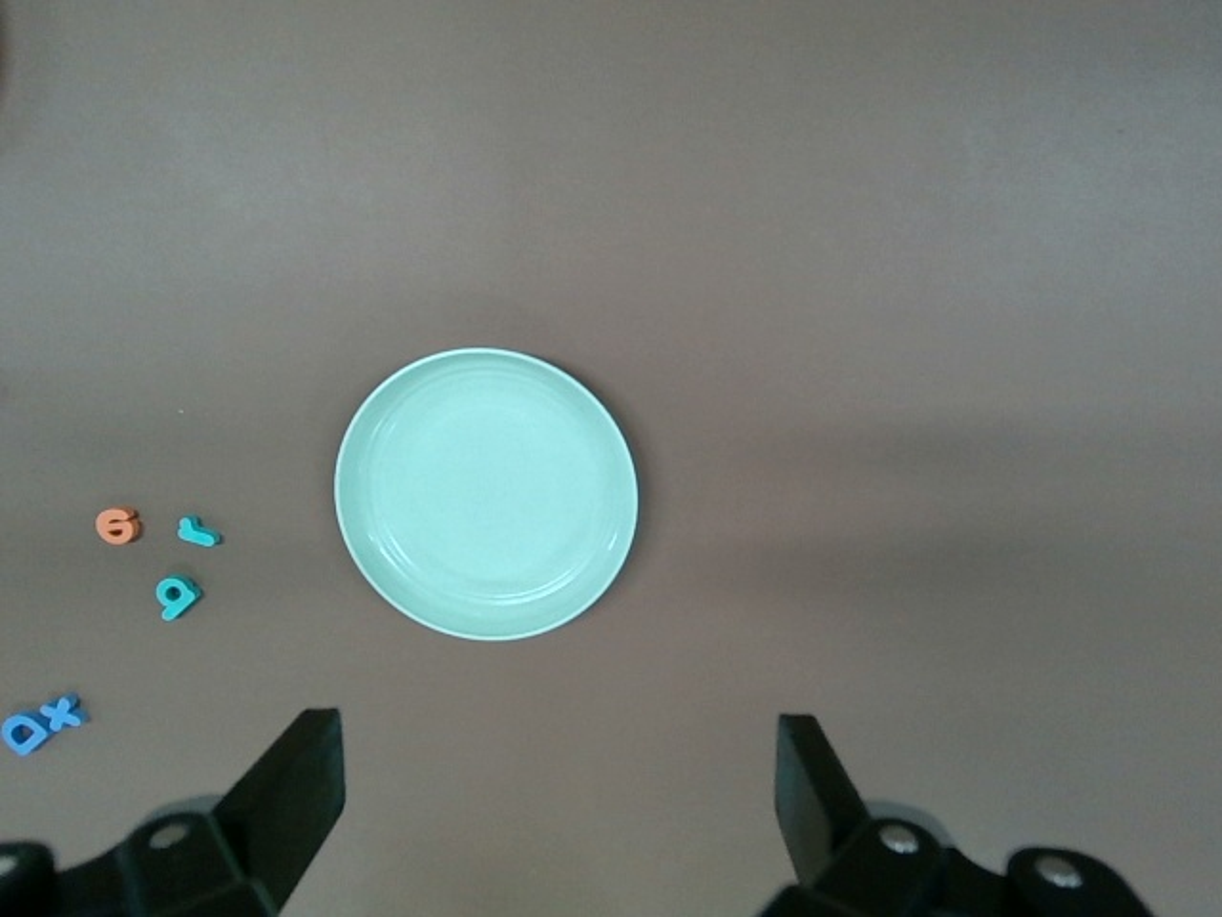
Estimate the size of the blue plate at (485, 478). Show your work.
Actual size ≈ 19.8 cm
Edges: (335, 494), (636, 494)
Size in pixels = 636 − 335 = 301 px
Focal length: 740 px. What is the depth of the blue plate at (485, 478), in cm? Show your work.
Distance from the camera = focal length × actual size ÷ size in pixels = 740 × 19.8 ÷ 301 = 48.7 cm
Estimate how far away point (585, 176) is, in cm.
45.9
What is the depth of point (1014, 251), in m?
0.462
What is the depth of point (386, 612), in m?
0.529
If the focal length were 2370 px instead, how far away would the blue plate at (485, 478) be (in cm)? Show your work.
Distance from the camera = focal length × actual size ÷ size in pixels = 2370 × 19.8 ÷ 301 = 155.9 cm
